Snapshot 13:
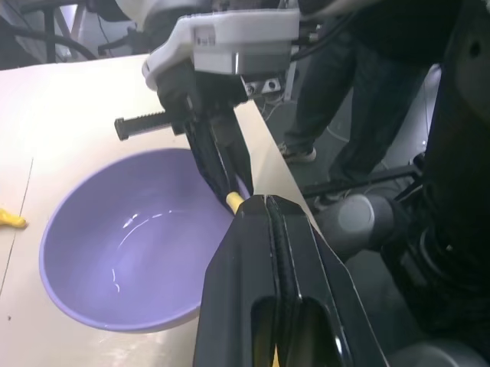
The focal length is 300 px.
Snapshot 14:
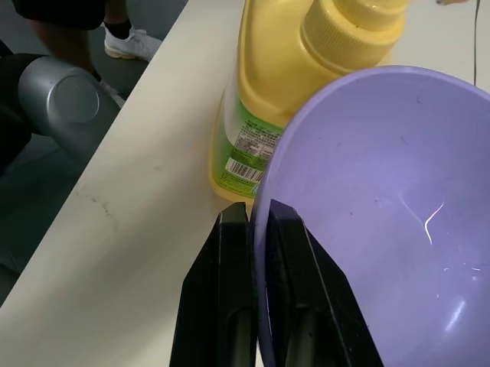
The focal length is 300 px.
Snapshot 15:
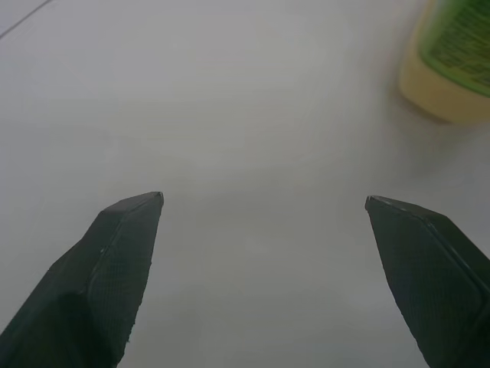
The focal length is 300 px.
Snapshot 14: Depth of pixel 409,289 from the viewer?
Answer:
13.7 centimetres
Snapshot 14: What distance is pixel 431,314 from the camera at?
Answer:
13.7 centimetres
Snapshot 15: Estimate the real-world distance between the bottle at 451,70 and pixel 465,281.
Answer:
11.1 centimetres
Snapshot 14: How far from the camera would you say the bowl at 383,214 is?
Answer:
13.9 centimetres
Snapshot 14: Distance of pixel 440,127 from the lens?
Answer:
12.6 centimetres
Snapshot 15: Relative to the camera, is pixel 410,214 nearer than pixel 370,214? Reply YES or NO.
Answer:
YES
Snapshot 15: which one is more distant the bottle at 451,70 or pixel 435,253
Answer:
the bottle at 451,70
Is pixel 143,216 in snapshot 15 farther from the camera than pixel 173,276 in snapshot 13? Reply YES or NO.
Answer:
NO
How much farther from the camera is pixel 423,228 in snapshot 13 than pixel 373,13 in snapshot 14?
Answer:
28.8 centimetres
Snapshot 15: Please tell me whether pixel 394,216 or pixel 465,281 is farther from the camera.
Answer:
pixel 394,216
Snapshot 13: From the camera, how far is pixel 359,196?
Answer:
49.1 centimetres
